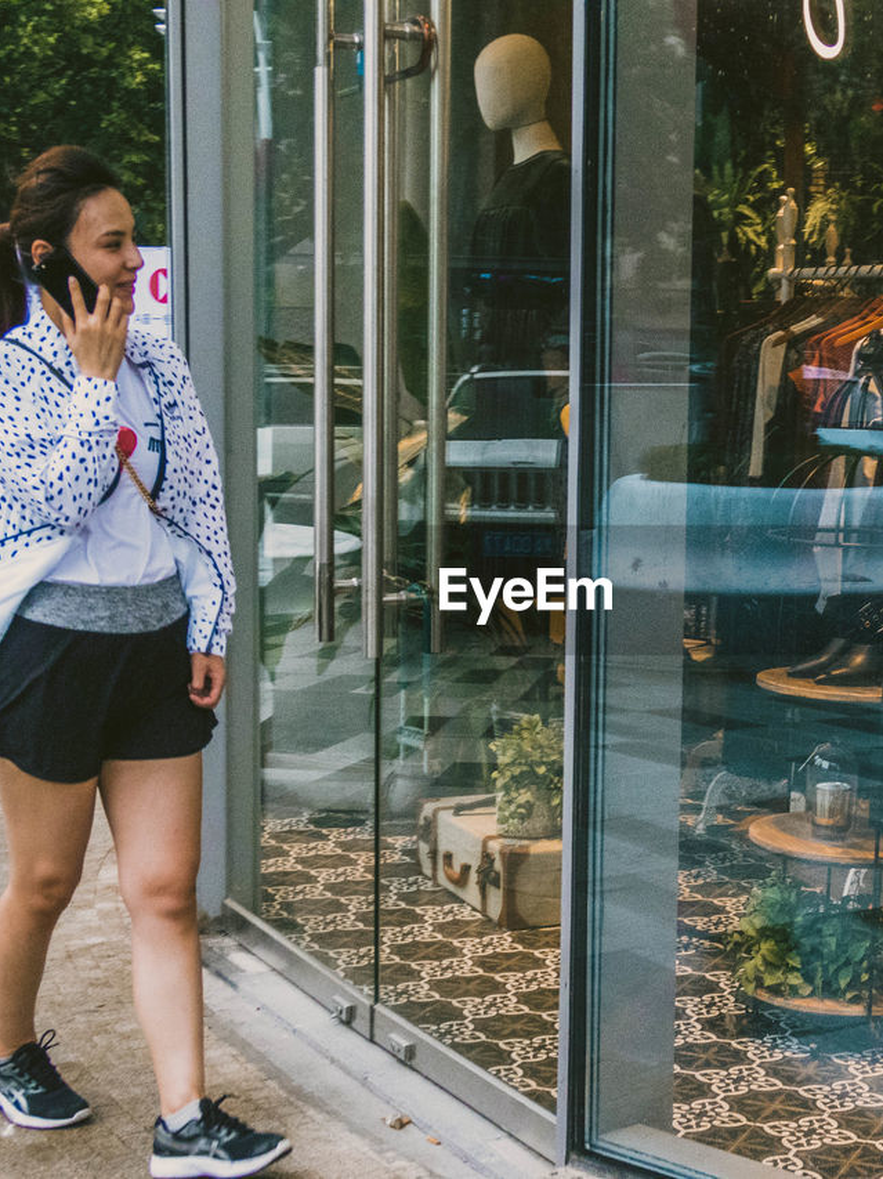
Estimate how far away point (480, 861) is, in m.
3.441
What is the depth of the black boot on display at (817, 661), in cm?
290.8
